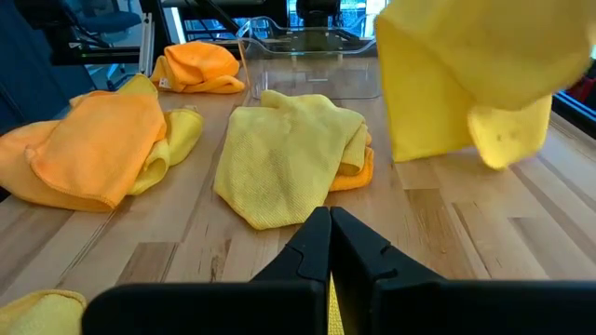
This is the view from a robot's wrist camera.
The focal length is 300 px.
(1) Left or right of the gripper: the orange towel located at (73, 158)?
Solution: left
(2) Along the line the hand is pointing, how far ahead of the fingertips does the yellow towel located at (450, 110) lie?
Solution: roughly 246 mm
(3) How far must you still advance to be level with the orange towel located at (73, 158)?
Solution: roughly 211 mm
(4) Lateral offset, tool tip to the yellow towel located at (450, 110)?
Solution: right: 153 mm
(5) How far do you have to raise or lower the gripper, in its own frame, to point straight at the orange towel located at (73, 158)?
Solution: down: 48 mm
